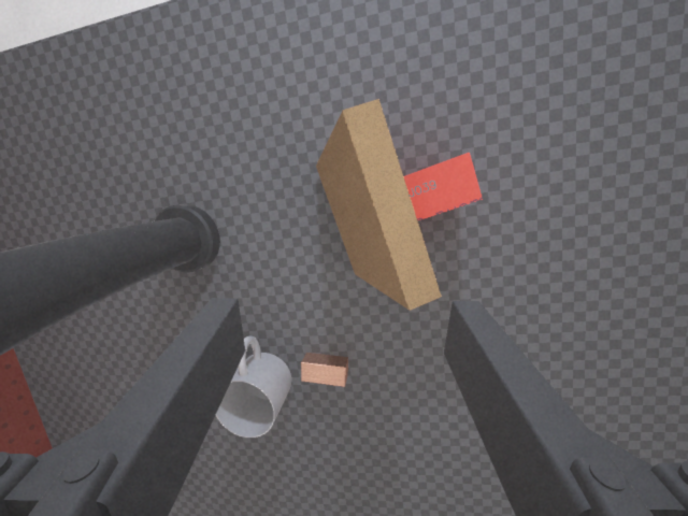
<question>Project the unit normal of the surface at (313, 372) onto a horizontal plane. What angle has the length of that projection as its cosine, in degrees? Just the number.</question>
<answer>90</answer>
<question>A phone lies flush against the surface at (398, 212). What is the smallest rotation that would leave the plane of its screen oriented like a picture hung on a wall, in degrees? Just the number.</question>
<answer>68</answer>
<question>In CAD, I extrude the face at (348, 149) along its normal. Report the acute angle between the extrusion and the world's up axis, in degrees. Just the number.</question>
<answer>68</answer>
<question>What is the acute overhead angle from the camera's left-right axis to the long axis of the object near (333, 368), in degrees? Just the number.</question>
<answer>2</answer>
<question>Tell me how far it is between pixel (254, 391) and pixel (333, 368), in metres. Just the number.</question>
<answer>0.147</answer>
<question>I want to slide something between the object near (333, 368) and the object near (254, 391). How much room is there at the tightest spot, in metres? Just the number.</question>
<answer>0.025</answer>
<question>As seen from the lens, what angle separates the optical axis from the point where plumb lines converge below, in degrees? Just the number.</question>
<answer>16</answer>
